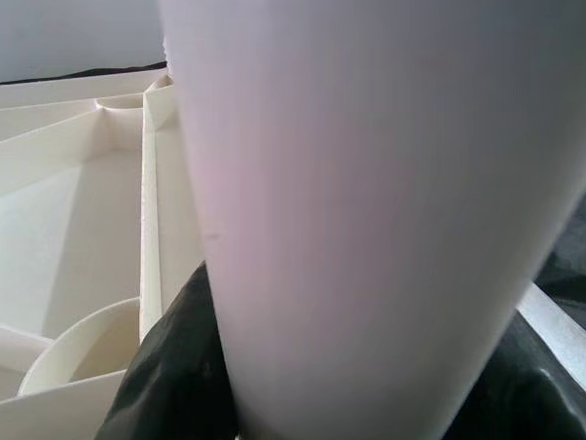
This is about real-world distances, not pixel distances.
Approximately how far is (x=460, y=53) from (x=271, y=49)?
19 millimetres

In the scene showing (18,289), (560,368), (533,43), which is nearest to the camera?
(533,43)

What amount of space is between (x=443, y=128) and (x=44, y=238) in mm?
237

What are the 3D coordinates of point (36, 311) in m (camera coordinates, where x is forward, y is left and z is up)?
(0.175, 0.114, -0.041)

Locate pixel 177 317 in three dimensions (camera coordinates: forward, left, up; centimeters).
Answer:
(6.5, 1.9, -1.6)

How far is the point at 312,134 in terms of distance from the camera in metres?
0.04

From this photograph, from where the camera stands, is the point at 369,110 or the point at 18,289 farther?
the point at 18,289

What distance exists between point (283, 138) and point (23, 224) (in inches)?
9.52

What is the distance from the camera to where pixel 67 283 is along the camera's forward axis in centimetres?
19.1

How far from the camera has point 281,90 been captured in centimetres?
4.3

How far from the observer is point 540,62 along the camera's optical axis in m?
0.04

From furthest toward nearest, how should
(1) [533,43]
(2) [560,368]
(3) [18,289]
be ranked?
(3) [18,289] → (2) [560,368] → (1) [533,43]

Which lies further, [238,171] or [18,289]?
[18,289]

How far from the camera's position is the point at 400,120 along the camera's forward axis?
43mm

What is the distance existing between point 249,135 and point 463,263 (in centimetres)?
3.2

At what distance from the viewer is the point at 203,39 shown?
0.04 m

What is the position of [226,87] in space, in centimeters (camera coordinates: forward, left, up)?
(4.6, 0.8, 1.5)

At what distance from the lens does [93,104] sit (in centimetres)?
29.8

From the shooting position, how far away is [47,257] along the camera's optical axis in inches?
8.20

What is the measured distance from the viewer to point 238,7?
0.04 meters

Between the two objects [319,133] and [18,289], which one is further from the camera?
[18,289]

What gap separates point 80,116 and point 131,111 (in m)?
0.04
